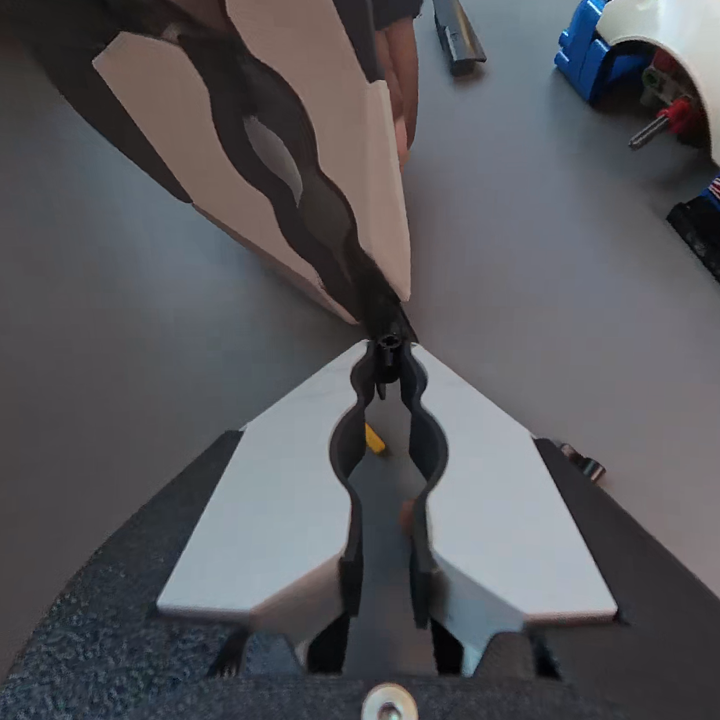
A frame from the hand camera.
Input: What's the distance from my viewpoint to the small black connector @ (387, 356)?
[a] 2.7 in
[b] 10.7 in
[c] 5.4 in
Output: c
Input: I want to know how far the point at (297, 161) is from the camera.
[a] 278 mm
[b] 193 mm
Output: b
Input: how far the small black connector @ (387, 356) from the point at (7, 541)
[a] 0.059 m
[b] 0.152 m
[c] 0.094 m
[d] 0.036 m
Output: b
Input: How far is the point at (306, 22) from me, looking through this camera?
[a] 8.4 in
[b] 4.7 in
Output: b
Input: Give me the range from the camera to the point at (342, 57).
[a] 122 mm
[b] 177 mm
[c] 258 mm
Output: a
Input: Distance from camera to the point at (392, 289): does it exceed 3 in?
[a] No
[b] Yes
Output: b
